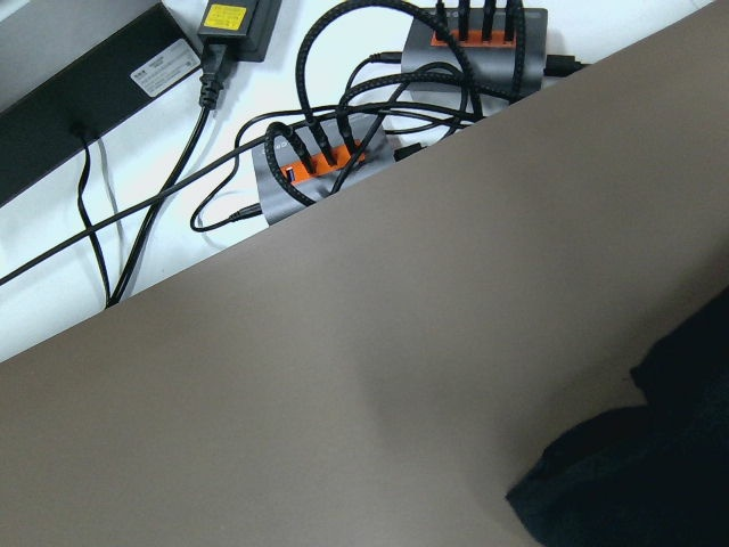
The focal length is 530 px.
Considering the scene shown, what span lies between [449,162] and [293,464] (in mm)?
180

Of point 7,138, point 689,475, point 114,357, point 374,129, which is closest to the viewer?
point 689,475

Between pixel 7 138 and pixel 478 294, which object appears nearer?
pixel 478 294

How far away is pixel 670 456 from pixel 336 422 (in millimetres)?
151

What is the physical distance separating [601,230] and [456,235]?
0.238ft

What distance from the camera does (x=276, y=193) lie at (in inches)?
14.05

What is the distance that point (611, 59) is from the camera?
292mm

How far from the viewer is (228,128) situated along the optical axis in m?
0.415

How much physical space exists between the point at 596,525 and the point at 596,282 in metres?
0.111

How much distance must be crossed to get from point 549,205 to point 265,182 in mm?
186

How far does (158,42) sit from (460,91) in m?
0.229

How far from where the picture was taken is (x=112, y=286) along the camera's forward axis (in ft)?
1.292

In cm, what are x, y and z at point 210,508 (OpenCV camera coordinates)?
(-7.8, 11.7, 26.6)

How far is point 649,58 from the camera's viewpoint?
0.943 ft

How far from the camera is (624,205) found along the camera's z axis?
26.9 cm

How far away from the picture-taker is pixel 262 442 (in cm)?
27.1

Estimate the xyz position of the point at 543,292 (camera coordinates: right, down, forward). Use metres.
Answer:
(0.089, 0.008, 0.264)

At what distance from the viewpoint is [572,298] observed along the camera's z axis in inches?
10.26

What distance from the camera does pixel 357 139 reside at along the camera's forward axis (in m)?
0.355

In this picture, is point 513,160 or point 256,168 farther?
point 256,168

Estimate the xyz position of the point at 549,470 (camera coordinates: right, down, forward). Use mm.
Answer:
(84, 88, 240)

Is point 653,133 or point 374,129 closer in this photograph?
point 653,133

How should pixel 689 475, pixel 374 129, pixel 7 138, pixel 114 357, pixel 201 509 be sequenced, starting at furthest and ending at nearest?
pixel 7 138
pixel 374 129
pixel 114 357
pixel 201 509
pixel 689 475
